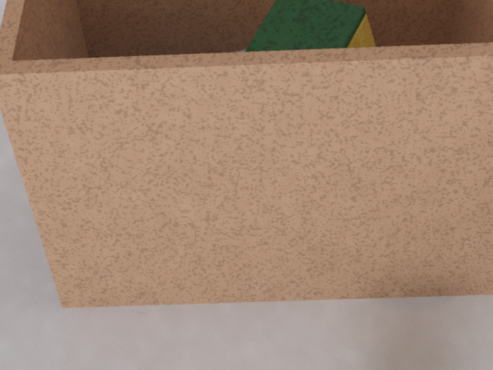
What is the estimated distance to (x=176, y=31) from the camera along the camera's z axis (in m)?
0.779

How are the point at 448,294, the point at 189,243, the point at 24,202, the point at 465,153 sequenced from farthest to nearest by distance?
the point at 24,202 → the point at 448,294 → the point at 189,243 → the point at 465,153

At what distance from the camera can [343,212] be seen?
2.112 feet

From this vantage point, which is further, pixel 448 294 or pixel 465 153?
pixel 448 294

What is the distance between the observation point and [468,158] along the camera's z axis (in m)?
0.607

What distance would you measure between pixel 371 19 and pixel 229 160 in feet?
0.730

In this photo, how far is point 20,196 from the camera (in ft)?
2.593

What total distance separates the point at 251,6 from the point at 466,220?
23.3 cm

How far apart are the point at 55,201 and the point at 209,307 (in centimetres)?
14.4

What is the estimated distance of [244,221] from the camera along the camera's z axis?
2.133 feet

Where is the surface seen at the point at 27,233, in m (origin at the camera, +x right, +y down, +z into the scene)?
(-0.163, 0.036, 0.766)

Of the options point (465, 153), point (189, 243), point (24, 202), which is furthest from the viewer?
point (24, 202)

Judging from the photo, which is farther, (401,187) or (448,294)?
(448,294)

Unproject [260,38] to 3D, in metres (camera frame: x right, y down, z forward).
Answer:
(0.009, -0.095, 0.666)

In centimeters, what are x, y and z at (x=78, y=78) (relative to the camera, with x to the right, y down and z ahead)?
(-9.1, -5.8, 55.7)

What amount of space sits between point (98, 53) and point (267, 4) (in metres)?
0.138

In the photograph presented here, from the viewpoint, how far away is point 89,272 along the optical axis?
689 mm

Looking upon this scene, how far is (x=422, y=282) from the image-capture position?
27.57 inches

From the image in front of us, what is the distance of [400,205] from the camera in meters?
0.639

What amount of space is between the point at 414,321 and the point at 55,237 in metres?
0.247

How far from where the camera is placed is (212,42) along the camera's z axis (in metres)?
0.786

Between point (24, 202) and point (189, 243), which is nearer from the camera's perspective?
point (189, 243)

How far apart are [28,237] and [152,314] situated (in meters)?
0.121
